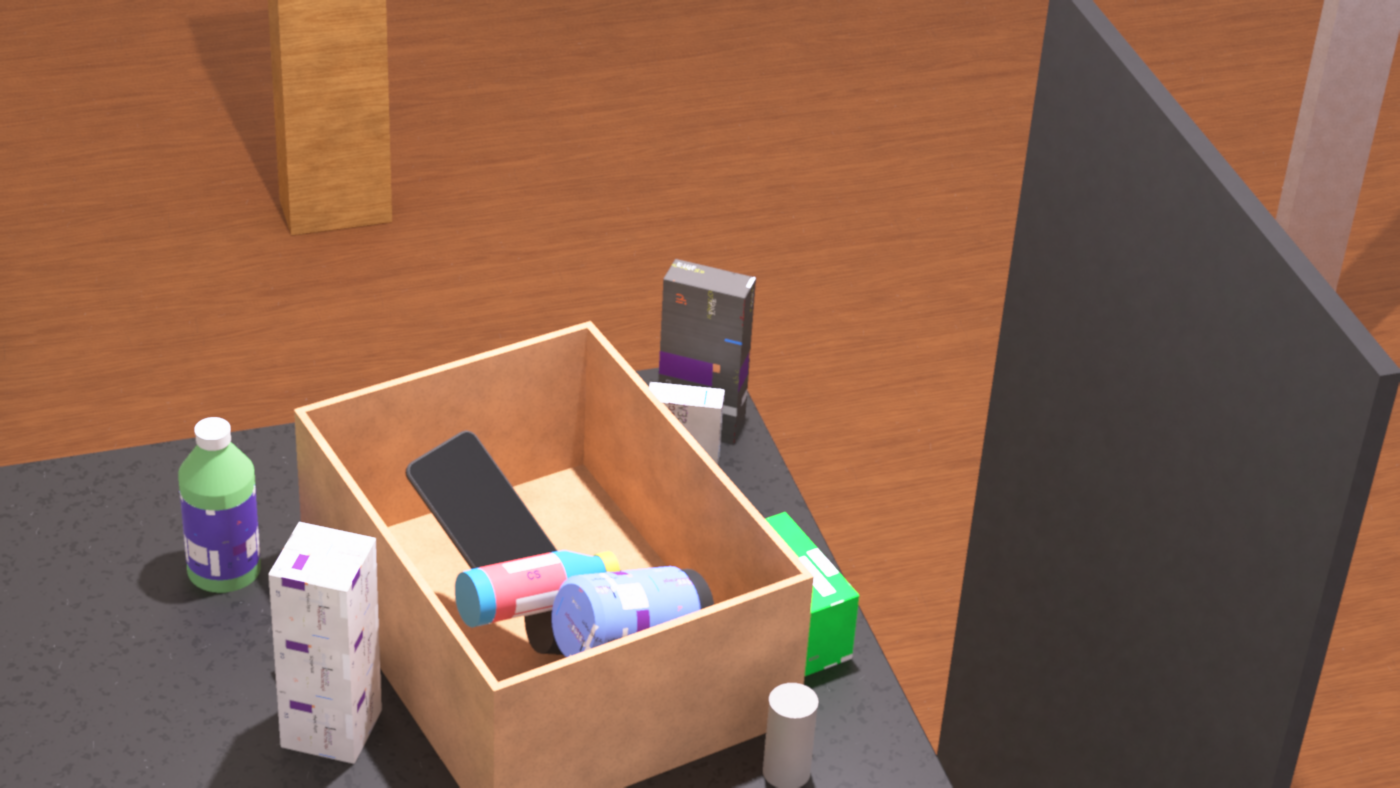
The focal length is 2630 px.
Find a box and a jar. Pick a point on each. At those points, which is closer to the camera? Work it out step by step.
Box: pixel (708, 336), depth: about 254.3 cm
Jar: pixel (623, 604), depth: about 217.9 cm
Depths: 217.9 < 254.3
Closer to the camera: jar
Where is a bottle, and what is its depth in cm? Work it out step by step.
Location: (219, 511)
Opposite edges: (181, 508), (255, 502)
Span in pixels = sqrt((255 - 181)^2 + (508 - 502)^2) = 74 px
True span: about 6.6 cm
Depth = focal length * true span / span in pixels = 2630 * 6.6 / 74 = 234.6 cm
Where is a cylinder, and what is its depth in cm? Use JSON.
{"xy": [790, 735], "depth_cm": 221.1}
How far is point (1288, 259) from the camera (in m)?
2.21
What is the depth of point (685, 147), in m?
4.49
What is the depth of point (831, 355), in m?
4.05
